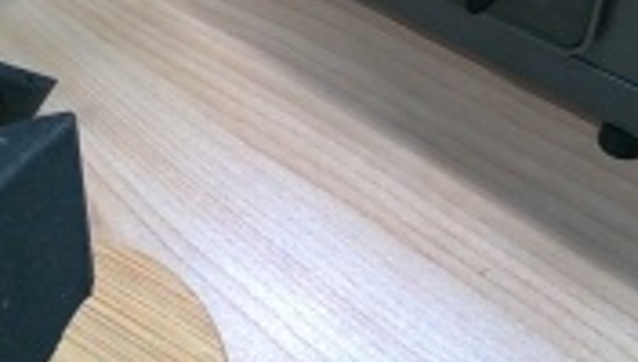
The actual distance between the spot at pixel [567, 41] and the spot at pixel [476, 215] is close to 4.9 cm.
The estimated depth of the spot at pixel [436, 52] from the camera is 23.8 cm.
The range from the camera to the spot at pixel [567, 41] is 19.2 cm.
